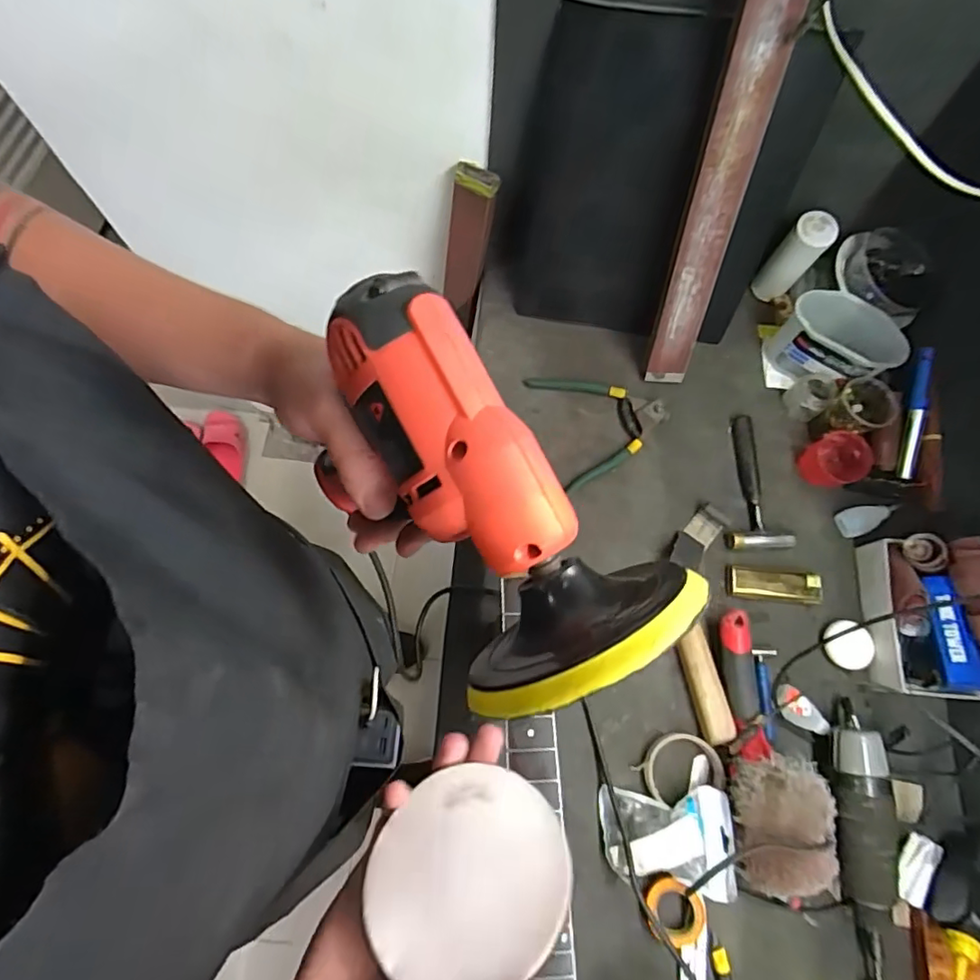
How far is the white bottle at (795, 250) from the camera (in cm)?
75.6
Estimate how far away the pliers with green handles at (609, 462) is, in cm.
76.8
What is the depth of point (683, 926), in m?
0.573
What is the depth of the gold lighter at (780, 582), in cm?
69.8
